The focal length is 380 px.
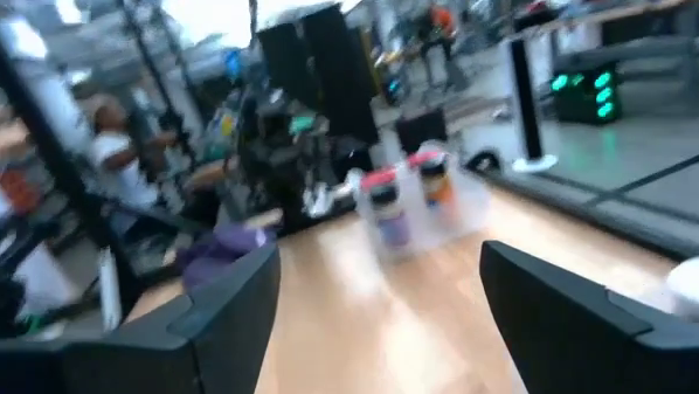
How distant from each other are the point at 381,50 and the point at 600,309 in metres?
5.43

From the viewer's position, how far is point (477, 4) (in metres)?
4.94

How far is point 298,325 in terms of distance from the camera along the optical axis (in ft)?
1.67

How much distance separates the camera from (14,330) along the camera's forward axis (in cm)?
75.5

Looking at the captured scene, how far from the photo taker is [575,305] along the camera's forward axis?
6.8 centimetres

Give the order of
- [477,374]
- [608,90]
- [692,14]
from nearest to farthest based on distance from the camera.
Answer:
1. [477,374]
2. [692,14]
3. [608,90]

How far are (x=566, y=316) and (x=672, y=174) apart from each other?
2.98 meters

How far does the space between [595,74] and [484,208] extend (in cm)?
364.2

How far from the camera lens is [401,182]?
0.68 m

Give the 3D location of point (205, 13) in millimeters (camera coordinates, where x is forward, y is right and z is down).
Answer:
(3349, -1308, -1661)

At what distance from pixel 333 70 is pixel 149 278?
3098mm

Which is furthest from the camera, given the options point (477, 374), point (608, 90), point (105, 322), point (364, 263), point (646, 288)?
point (608, 90)

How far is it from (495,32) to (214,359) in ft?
19.11

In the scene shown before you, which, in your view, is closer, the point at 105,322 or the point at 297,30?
the point at 105,322

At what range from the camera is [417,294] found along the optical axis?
49.4 cm

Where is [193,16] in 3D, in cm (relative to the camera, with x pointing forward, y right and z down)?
(332.2, -140.3, -161.7)

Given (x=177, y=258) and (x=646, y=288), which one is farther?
(x=177, y=258)

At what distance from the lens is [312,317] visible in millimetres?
518

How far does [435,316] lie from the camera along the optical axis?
1.463 ft

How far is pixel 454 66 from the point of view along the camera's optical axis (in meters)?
5.19

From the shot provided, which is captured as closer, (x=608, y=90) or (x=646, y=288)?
(x=646, y=288)

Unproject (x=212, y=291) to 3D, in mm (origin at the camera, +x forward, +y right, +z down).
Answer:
(74, -27, 19)

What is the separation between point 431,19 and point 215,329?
5572mm
